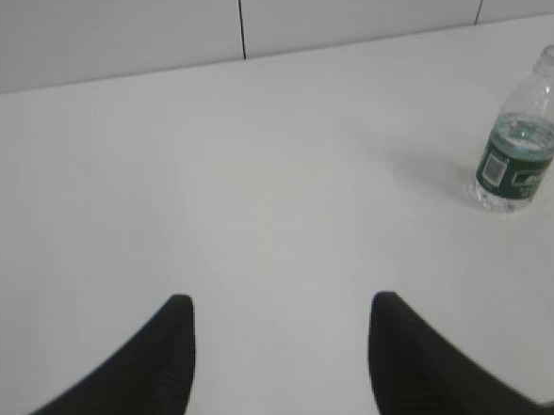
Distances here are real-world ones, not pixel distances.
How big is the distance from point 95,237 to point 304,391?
0.261 m

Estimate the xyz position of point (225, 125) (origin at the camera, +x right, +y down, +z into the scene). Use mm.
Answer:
(-67, -107, 600)

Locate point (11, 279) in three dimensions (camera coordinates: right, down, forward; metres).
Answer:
(-0.253, 0.069, 0.445)

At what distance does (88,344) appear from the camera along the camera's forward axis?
15.62 inches

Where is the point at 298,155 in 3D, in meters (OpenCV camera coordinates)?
(0.025, -0.062, 0.551)

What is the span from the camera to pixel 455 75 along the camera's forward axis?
65.5 centimetres

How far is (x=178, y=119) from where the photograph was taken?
2.015 ft

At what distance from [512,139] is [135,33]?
517 mm

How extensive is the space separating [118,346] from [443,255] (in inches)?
11.92

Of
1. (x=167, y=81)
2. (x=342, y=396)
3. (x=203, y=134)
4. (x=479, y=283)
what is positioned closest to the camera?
(x=342, y=396)

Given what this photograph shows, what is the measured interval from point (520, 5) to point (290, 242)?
59.3 centimetres

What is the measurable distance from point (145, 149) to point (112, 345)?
0.260m

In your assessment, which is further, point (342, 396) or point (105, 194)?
point (105, 194)

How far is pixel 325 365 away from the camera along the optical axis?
0.375 metres

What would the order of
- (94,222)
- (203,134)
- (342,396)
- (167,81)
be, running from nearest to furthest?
(342,396)
(94,222)
(203,134)
(167,81)

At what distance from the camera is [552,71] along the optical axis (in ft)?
1.238

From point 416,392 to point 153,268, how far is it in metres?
0.388

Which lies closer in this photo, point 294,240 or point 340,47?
point 294,240

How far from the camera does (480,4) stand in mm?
737

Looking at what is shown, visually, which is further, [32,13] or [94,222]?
[32,13]

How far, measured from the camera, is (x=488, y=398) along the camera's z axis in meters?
0.075

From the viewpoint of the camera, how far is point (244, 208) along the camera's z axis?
497 millimetres

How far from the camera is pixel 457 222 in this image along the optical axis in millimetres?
470
